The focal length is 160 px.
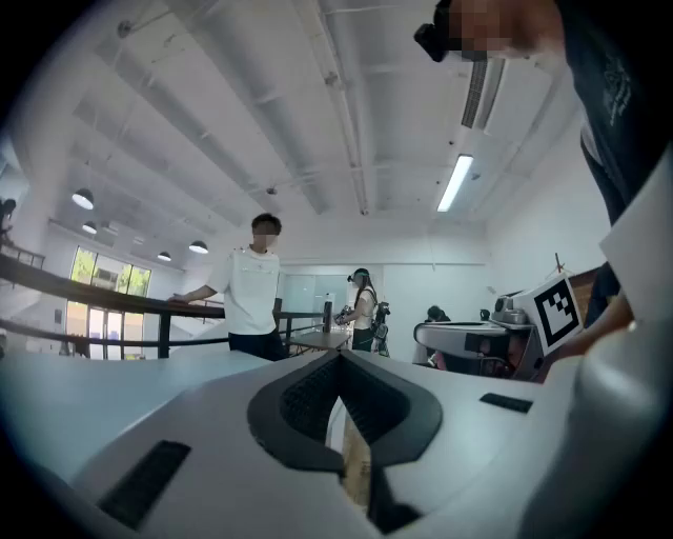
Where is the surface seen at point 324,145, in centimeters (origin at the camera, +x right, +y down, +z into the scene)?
(-19.7, -209.6, 227.2)

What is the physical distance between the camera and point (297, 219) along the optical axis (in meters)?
4.13

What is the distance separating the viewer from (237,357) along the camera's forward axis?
0.79m

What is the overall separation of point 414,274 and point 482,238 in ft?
6.36

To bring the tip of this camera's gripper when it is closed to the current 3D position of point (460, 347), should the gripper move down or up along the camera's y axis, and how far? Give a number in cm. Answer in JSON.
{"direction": "down", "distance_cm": 2.7}

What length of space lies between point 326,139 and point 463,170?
6.845 feet

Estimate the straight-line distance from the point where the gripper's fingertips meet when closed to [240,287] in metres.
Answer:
1.13

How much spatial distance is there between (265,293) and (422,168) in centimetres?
305.3

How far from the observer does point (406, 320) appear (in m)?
2.95

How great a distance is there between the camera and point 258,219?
1136 millimetres

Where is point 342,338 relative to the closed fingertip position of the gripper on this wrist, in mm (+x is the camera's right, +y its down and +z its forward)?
(73, 850, 1892)

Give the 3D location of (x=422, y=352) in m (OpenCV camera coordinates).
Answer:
(1.700, 1.622, 2.716)

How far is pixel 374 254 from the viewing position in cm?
340.4

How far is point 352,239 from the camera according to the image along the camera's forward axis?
360.6 centimetres

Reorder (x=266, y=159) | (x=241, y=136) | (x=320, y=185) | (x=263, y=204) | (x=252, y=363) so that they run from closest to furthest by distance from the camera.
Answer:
(x=252, y=363) < (x=241, y=136) < (x=266, y=159) < (x=320, y=185) < (x=263, y=204)

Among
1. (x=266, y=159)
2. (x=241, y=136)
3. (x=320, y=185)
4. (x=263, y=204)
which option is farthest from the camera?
(x=263, y=204)

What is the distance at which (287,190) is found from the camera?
3.31 meters

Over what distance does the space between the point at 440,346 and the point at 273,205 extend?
4532 mm

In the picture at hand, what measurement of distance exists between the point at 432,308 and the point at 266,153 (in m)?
4.10

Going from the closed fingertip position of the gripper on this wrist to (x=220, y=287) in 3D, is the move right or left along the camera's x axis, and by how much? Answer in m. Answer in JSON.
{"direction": "left", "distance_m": 0.795}

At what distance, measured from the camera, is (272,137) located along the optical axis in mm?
2038

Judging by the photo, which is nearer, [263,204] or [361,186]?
[361,186]

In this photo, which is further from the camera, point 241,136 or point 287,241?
point 287,241

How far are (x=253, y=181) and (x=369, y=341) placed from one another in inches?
153.38

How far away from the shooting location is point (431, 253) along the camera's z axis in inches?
122.27

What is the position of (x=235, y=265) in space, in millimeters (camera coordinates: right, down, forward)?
(-708, -31, 1006)

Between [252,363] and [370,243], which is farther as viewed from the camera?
[370,243]
